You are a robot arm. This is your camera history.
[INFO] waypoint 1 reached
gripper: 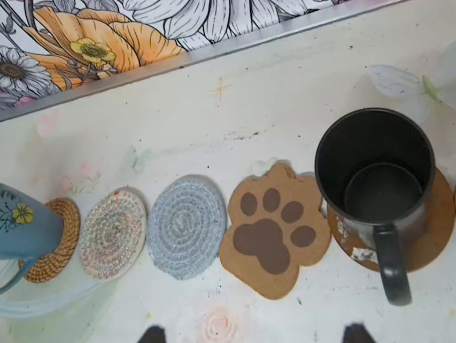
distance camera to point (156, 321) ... 40.8 centimetres
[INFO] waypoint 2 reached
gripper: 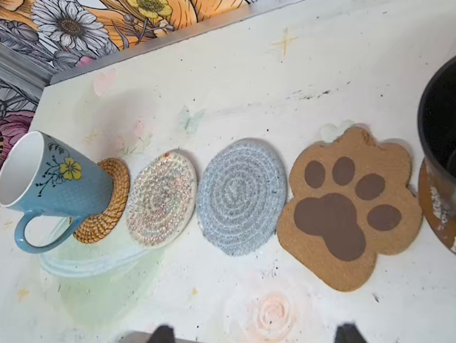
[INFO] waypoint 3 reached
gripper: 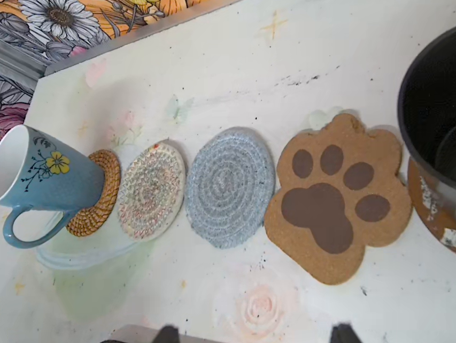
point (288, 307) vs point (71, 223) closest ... point (288, 307)
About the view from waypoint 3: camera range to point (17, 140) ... 42.7 centimetres
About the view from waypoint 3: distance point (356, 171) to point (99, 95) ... 41.9 centimetres
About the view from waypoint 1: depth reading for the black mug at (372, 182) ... 32.7 centimetres
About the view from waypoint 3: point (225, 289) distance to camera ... 32.8 centimetres
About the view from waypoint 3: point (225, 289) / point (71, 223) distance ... 25.9 centimetres
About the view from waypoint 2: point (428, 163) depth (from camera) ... 18.4 centimetres
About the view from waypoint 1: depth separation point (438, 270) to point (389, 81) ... 7.3 centimetres
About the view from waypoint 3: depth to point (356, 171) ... 27.8 centimetres
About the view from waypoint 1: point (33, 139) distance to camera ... 63.3 centimetres
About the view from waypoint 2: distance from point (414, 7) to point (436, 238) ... 20.3 centimetres
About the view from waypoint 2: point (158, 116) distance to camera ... 48.7 centimetres
